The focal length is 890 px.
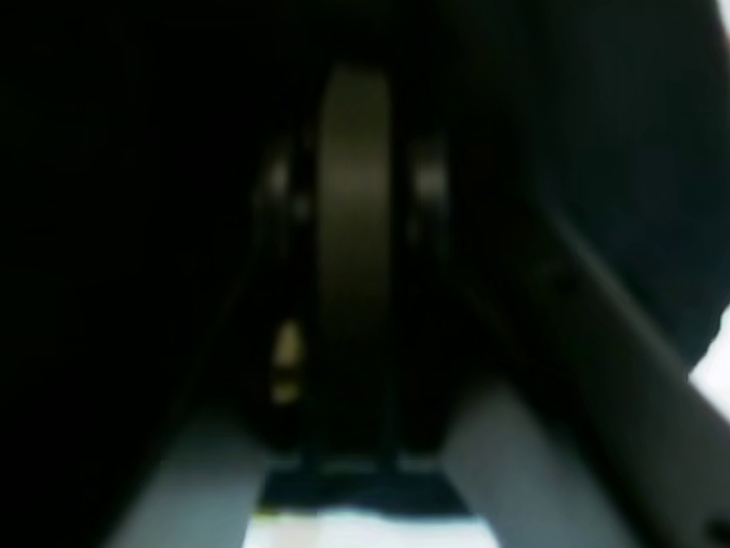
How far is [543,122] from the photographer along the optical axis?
0.398 feet

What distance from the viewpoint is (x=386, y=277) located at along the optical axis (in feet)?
0.310

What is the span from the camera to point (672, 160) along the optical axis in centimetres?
12.8

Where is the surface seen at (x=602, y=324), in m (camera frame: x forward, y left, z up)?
(0.077, -0.021, -0.004)

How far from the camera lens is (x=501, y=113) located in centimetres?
11.9

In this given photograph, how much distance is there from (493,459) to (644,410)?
2.1cm

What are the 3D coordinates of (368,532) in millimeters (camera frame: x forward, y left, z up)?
(163, -1, -46)

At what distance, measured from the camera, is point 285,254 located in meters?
0.097

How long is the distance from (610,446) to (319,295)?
3.8 centimetres

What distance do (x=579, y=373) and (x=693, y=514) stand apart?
0.015 meters

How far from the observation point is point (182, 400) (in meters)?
0.071

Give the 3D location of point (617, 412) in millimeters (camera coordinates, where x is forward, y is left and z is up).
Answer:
(69, -19, -10)

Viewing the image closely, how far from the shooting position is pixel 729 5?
12.7 centimetres

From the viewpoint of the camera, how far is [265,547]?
0.161 metres

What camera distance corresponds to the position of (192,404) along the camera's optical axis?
7.3 cm
